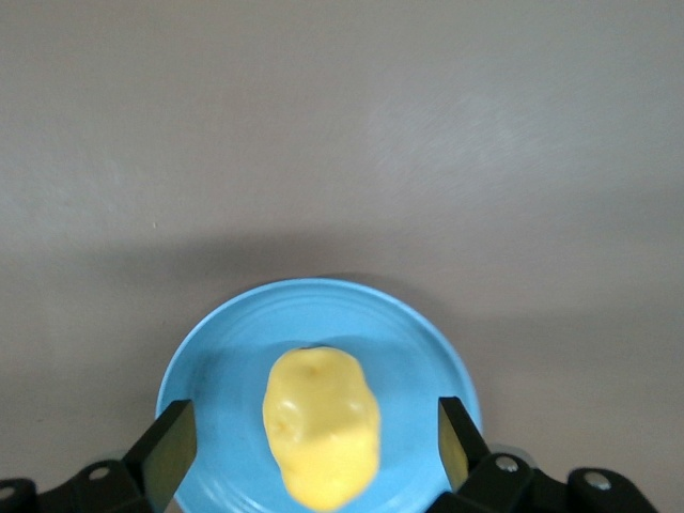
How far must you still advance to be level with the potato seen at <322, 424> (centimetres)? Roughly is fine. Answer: about 5 cm
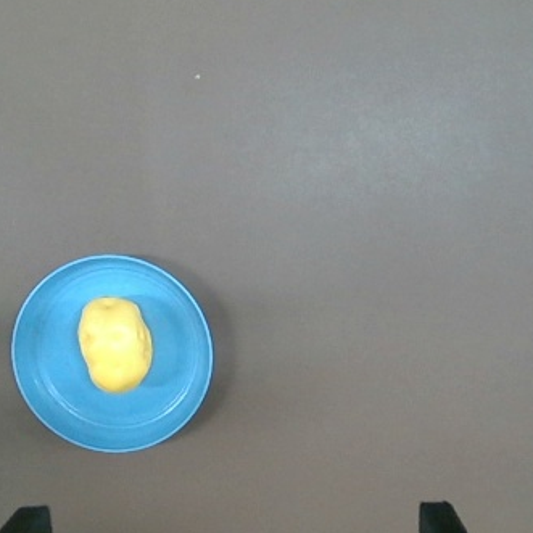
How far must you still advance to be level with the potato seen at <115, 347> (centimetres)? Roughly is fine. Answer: about 42 cm
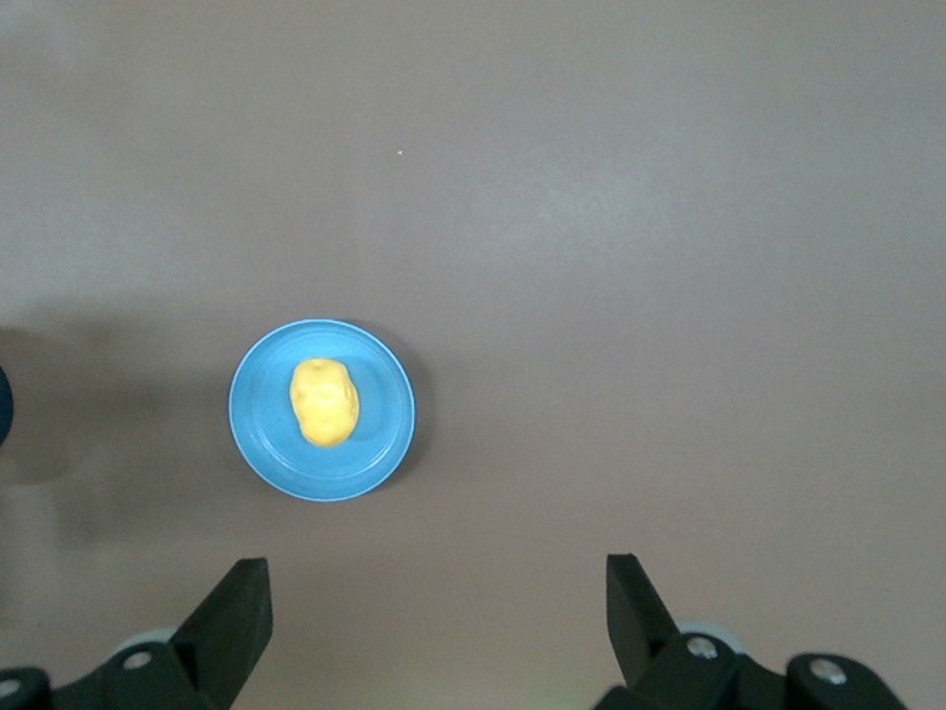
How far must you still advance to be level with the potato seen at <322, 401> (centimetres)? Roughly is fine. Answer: about 41 cm
